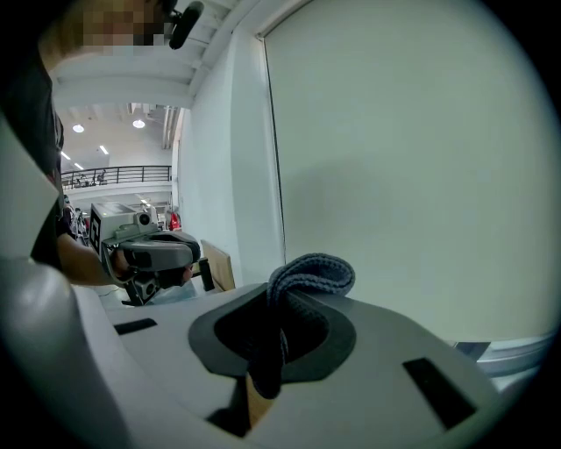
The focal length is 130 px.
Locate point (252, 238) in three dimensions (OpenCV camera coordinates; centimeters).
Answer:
(-11.2, 7.3, 55.1)

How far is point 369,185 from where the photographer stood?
1.168 ft

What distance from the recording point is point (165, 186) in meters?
4.269

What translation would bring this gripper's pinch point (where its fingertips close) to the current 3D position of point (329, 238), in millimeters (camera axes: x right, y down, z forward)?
(193, 11, 362)

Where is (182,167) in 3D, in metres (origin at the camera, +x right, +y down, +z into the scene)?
(-1.435, -0.791, 1.631)

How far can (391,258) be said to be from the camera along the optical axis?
32.0 cm

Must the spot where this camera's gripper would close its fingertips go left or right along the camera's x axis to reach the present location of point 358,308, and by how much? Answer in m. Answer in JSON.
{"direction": "right", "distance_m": 0.052}

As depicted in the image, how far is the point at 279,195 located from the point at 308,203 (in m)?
0.171

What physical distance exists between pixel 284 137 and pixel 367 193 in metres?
0.455

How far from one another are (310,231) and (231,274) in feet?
1.360

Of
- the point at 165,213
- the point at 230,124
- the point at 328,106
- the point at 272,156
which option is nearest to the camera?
the point at 328,106

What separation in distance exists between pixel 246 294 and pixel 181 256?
9.9cm

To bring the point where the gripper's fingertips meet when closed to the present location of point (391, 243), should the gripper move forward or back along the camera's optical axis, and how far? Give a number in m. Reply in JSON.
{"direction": "forward", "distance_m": 0.214}

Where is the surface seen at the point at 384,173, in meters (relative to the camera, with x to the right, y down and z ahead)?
(0.314, -0.143, 0.319)

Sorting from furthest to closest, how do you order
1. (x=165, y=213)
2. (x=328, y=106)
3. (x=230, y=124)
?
(x=165, y=213), (x=230, y=124), (x=328, y=106)

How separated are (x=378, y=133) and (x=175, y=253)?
1.834 ft

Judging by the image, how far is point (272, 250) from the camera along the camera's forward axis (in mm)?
626

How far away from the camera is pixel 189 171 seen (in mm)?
1227

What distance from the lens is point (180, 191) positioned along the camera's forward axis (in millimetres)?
1967

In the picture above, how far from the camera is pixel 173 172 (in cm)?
381.4

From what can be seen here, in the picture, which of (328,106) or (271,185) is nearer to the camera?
(328,106)

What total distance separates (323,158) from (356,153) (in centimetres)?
12.1

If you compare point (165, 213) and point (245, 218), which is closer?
point (245, 218)

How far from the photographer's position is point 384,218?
33.3 cm

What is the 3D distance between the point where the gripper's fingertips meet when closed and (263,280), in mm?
528

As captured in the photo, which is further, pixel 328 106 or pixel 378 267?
pixel 328 106

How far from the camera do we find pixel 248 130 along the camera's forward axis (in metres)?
0.541
